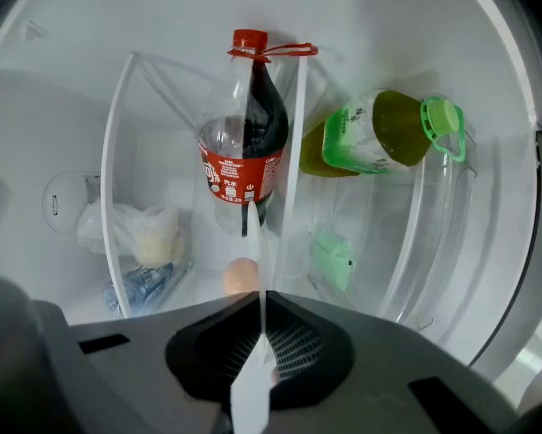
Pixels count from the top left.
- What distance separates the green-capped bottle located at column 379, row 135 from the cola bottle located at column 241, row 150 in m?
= 0.138
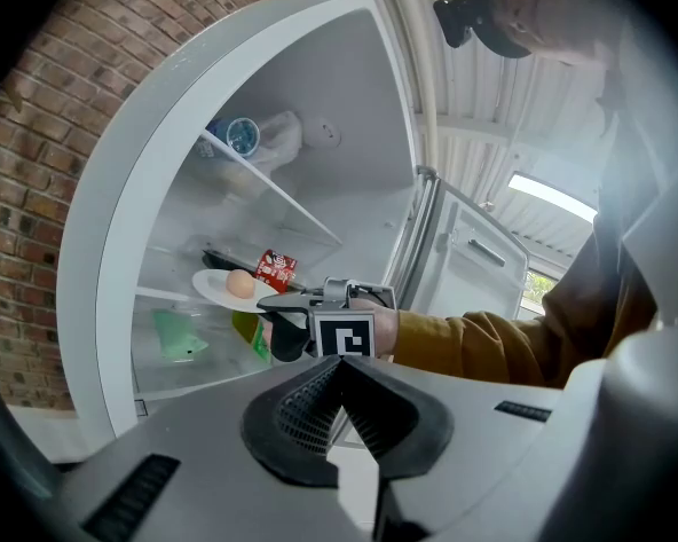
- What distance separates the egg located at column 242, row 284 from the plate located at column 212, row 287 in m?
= 0.049
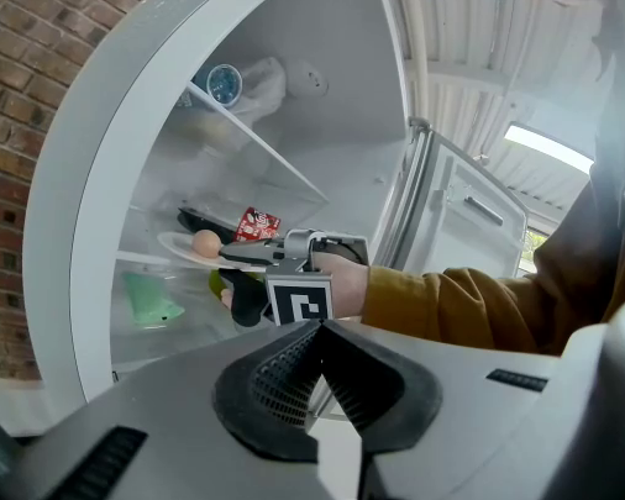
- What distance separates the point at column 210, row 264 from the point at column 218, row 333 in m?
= 0.418
